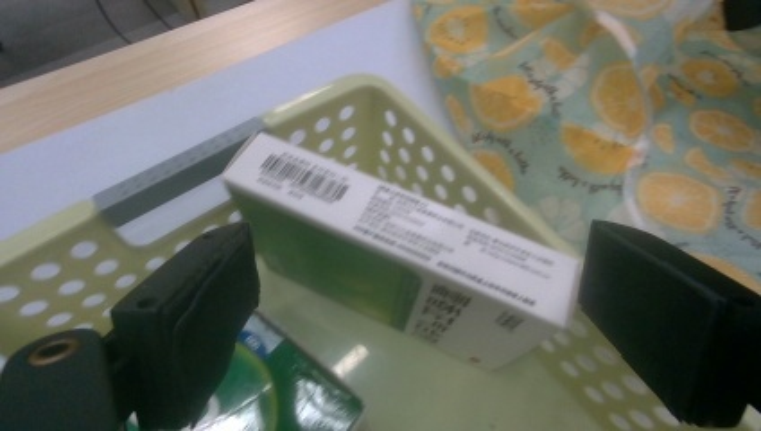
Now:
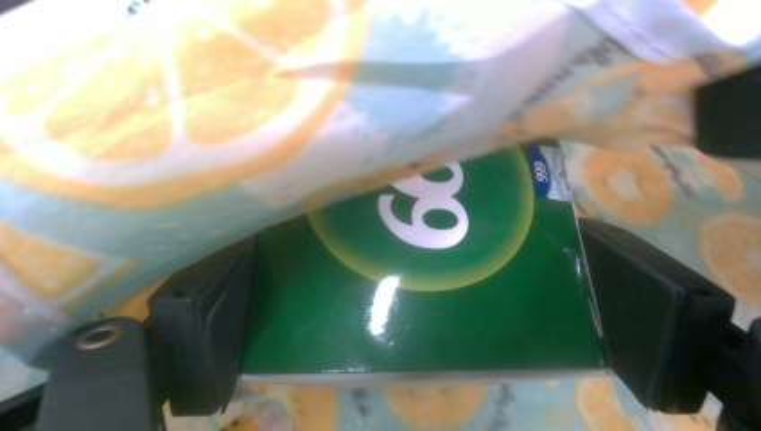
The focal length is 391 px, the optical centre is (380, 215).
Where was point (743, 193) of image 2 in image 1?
out of view
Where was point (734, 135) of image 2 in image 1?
out of view
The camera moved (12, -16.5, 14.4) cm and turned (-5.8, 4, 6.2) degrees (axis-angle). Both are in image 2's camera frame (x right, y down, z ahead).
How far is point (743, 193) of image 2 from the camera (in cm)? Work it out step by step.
Same point in image 1: out of view, so can't triangulate
Estimated depth ≈ 19.8 cm
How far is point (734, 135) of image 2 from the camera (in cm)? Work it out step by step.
Same point in image 1: out of view, so can't triangulate
Estimated depth ≈ 7.7 cm
